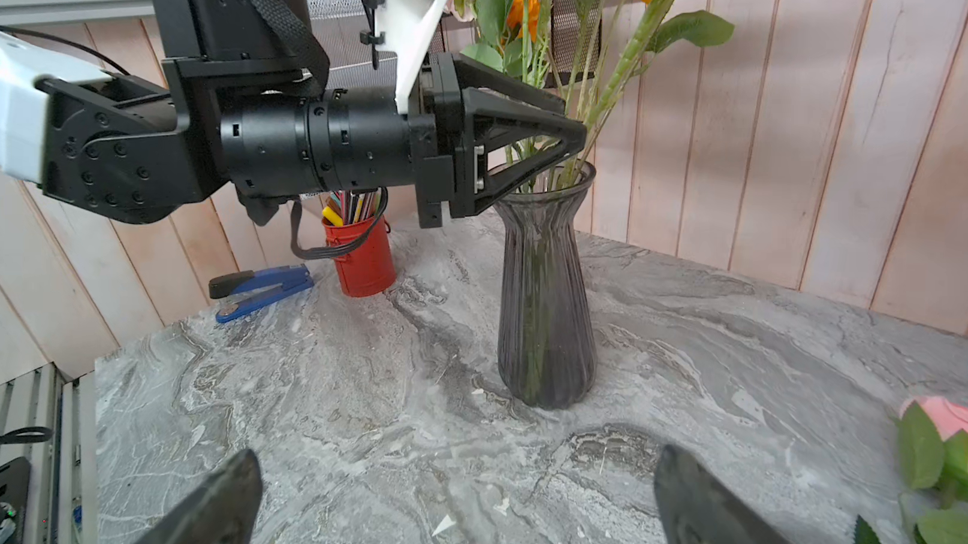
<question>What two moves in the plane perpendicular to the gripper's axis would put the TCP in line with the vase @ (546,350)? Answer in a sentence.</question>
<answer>It's 7.8 cm to the right and 16.9 cm down in the gripper's frame.</answer>
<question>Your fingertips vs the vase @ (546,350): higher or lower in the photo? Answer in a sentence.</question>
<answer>In the photo, the fingertips appear lower than the vase @ (546,350).</answer>
